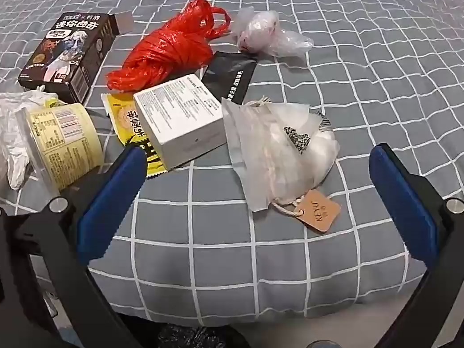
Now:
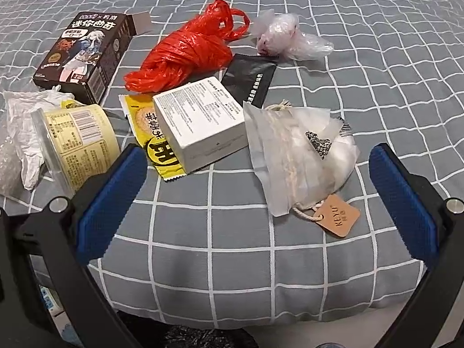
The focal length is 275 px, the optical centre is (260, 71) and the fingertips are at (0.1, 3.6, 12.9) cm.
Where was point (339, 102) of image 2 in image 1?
[319, 97]
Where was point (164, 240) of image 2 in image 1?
[146, 236]
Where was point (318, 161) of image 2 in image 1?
[297, 156]
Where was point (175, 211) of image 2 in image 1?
[156, 207]
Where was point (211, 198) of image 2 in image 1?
[191, 194]
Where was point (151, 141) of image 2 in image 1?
[132, 139]
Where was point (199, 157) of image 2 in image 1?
[179, 154]
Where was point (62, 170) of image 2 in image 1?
[45, 168]
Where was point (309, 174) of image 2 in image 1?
[288, 169]
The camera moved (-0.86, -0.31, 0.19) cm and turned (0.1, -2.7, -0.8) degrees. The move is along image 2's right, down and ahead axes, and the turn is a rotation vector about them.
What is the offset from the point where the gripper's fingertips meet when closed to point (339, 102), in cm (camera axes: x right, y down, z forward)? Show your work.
In image 1: (319, 97)
Lens distortion: small
Without the rotation = (319, 97) rotated by (-0.1, 2.7, 0.8) degrees = (332, 99)
Parallax in x = 332 - 339 = -7 px, too small to triangulate
Depth ~ 31.5 cm
Right of the camera ~ 9.3 cm
Down from the camera ~ 3.6 cm
Offset = (right, down, depth) - fingertips = (9.3, 3.6, 31.5) - (0.1, 3.6, 12.9) = (9.2, 0.0, 18.6) cm
Is that point where the fingertips would close? no
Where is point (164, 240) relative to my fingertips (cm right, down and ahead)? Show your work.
In image 1: (146, 236)
Lens distortion: too large to triangulate
Depth ~ 18.0 cm
Right of the camera ~ -7.7 cm
Down from the camera ~ 13.5 cm
Offset = (right, down, depth) - fingertips = (-7.7, 13.5, 18.0) - (0.1, 3.6, 12.9) = (-7.8, 9.9, 5.1) cm
Is that point where the fingertips would close? no
